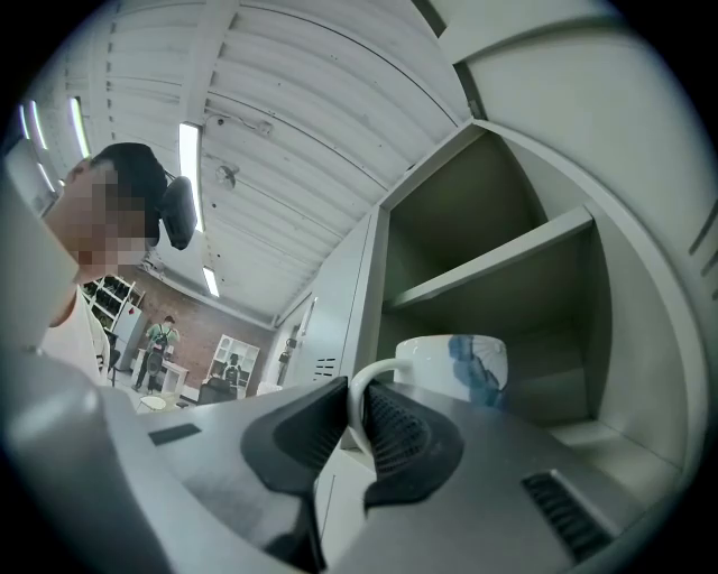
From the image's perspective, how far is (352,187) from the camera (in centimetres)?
134.3

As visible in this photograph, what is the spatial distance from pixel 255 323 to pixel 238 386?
1674 millimetres

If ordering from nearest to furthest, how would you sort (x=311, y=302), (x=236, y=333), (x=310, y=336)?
1. (x=310, y=336)
2. (x=311, y=302)
3. (x=236, y=333)

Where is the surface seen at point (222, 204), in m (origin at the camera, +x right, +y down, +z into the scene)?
(-1.588, -1.019, 1.543)

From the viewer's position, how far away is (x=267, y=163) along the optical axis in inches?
46.08

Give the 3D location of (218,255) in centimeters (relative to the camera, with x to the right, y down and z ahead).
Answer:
(-241.2, -63.0, 240.0)

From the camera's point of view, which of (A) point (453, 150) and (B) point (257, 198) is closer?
(A) point (453, 150)

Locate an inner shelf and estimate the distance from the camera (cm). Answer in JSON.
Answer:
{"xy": [494, 264], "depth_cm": 14.7}

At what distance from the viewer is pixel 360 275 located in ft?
0.913

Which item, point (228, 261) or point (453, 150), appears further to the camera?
point (228, 261)

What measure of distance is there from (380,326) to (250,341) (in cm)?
482.2

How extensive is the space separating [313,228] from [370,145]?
103.1cm

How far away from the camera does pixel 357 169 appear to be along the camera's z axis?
120.0 cm

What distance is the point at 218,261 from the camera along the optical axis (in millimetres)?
2556

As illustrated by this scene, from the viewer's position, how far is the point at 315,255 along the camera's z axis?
7.058 ft

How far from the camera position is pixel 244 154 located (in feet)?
3.559

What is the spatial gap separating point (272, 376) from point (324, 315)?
3760 millimetres

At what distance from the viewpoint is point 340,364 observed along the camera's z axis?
0.211m
